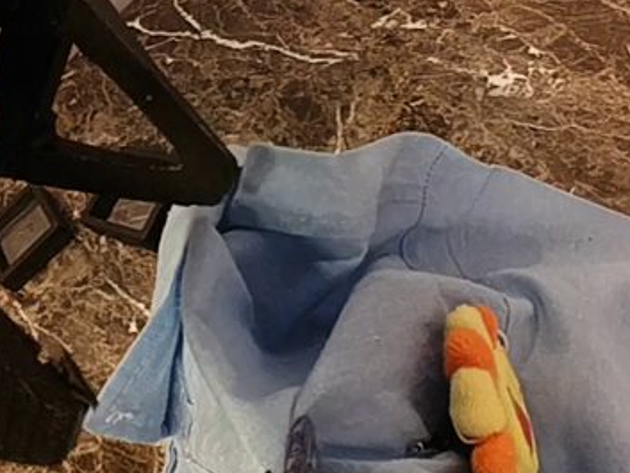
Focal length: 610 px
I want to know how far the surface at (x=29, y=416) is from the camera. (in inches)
2.9 in
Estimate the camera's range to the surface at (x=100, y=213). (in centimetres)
44.2 cm
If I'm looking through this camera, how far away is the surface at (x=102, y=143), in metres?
0.493 m
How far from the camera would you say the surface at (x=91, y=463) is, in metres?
0.352 m
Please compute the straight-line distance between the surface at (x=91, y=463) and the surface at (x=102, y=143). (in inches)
10.5 in
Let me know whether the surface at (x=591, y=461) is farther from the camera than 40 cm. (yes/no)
No
